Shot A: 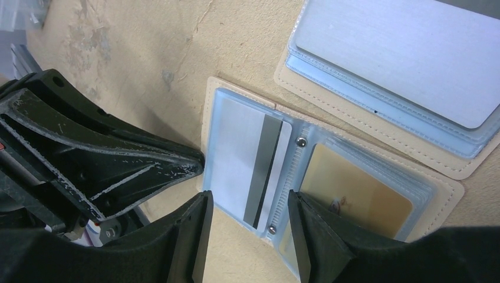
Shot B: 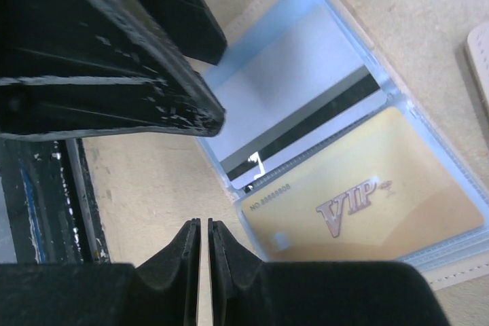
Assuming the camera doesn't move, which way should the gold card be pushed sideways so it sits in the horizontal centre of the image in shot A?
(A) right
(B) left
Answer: (B)
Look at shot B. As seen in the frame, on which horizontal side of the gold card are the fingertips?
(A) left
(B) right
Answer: (A)
